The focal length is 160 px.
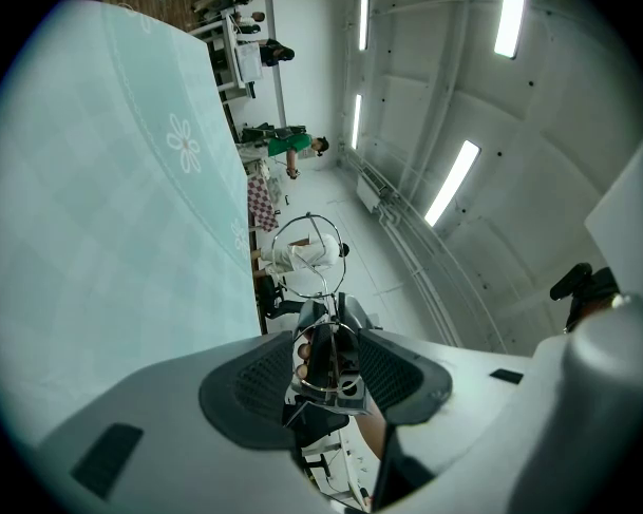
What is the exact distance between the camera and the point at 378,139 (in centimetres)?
318.1

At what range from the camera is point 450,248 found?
2.530m

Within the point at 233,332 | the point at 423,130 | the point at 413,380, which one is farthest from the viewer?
the point at 423,130

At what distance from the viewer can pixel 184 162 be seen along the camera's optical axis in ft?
0.838

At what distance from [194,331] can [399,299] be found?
2977 mm

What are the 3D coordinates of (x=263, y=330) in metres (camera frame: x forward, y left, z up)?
(2.232, 0.882, -1.129)

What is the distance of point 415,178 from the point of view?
2.656 m

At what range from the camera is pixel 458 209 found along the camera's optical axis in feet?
7.022

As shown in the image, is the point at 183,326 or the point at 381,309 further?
the point at 381,309

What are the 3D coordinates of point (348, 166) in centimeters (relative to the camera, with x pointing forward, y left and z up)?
(441.3, -83.3, 276.5)

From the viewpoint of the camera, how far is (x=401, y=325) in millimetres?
2400

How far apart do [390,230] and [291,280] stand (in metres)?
2.156

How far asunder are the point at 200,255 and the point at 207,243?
0.051 m

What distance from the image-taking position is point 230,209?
519 millimetres

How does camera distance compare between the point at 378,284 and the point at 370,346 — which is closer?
the point at 370,346

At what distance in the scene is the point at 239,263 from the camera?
48.6 centimetres

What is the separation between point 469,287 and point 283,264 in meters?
3.062

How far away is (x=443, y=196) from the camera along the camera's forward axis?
1.657 meters

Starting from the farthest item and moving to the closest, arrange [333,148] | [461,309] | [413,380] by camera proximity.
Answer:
[333,148]
[461,309]
[413,380]

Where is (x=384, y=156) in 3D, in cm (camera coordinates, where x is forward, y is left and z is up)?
(327.2, -150.9, 239.1)

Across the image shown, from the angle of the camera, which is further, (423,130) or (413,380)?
(423,130)

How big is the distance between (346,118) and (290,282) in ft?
14.478

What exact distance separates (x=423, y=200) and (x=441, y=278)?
1559 mm
